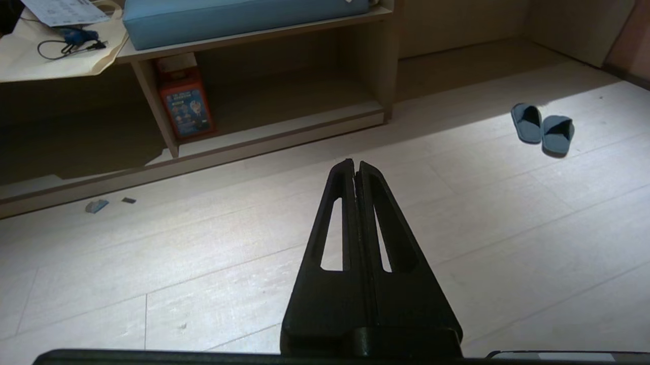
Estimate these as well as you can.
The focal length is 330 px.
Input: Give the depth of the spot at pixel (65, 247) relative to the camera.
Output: 0.94 m
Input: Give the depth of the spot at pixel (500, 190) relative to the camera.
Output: 1.06 m
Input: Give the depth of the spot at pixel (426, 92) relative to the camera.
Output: 1.54 m
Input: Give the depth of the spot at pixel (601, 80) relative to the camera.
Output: 1.56 m
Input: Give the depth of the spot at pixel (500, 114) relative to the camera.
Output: 1.38 m
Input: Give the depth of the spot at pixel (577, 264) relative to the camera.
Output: 0.85 m
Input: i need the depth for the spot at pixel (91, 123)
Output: 1.28 m
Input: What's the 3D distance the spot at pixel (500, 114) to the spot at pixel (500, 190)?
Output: 0.48 m
